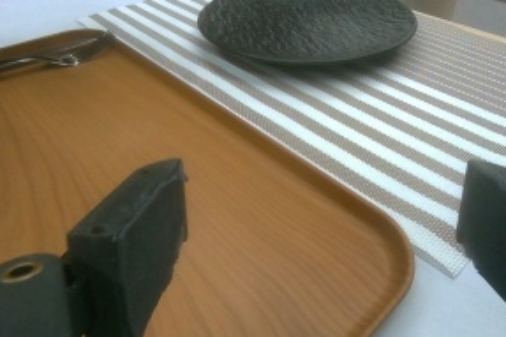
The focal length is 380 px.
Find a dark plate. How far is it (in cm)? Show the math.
Location: (286, 22)
Edge pixels: (198, 22), (416, 22)
Size in pixels = 416 - 198 = 218 px
True size ≈ 20.5 cm
Distance from the camera = focal length * true size / size in pixels = 380 * 20.5 / 218 = 35.7 cm
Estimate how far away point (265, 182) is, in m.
0.224
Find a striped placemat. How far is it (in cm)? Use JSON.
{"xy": [390, 119], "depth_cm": 27.8}
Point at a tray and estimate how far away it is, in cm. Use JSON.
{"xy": [293, 274], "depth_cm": 17.8}
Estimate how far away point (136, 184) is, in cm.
8.3
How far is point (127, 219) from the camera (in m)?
0.069
